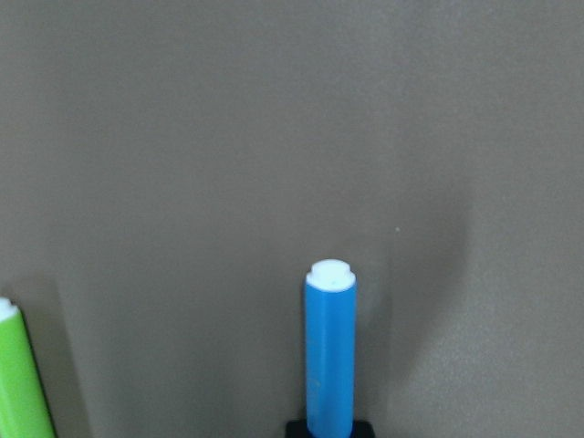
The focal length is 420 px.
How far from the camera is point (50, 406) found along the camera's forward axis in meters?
0.16

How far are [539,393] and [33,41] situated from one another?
0.20 meters

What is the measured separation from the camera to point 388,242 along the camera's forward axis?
138 millimetres

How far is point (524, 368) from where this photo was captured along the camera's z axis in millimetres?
145

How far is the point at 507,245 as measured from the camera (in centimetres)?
13.6

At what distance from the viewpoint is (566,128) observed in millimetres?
127

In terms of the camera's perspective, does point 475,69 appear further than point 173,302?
No

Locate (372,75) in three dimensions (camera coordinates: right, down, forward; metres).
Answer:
(0.024, -0.043, 0.127)

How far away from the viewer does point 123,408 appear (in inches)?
6.24

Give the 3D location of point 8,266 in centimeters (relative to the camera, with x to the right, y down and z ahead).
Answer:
(-10.0, 1.7, 14.8)

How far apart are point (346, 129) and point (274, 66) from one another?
29mm

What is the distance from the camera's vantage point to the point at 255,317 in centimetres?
14.7

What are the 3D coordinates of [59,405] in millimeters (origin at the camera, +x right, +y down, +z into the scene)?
(-89, 72, 160)

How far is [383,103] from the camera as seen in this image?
0.13 meters

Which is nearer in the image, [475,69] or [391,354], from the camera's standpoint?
[475,69]

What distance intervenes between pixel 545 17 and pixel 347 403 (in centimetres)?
13.2

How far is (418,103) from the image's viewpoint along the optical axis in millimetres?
128

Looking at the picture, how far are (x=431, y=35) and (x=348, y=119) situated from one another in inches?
1.33

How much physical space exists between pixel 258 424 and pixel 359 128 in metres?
0.11

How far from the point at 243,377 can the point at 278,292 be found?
0.04m
